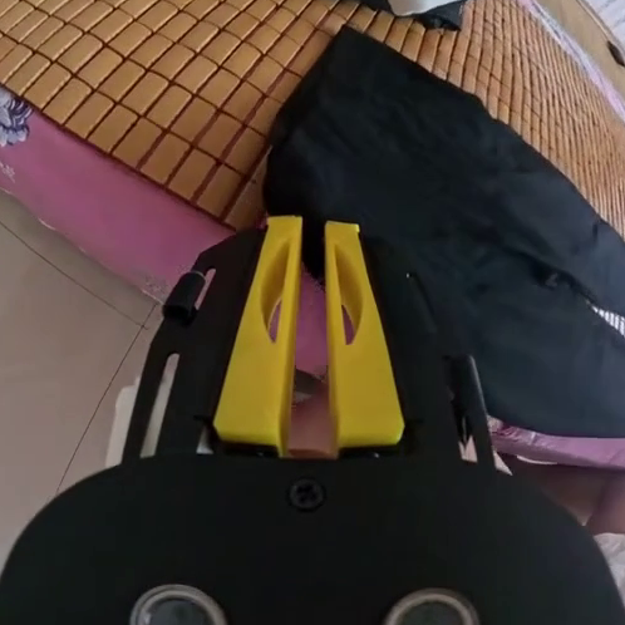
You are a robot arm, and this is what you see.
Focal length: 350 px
What's the camera's distance to point (139, 177)? Give it in centimetres. Round it. Say it as you would aloud. -> Twenty-nine centimetres
is point (554, 111) more distant from the lens than point (54, 9) -> Yes
Find the distance between point (492, 58) and point (554, 111). Give it in centimetres. Round it. Say it as you would aloud. -> Twenty-two centimetres
Compute the depth of point (492, 58) in camera coordinates. Give it in centimetres. Round it. Say it as you would aloud. -> Fifty-four centimetres
How far off is point (611, 167) from whoever took this picture? Give it in centimetres. Round it. Say it as you would aloud. -> Seventy-three centimetres
Is point (544, 16) or point (389, 23) the nearer one? -> Point (389, 23)
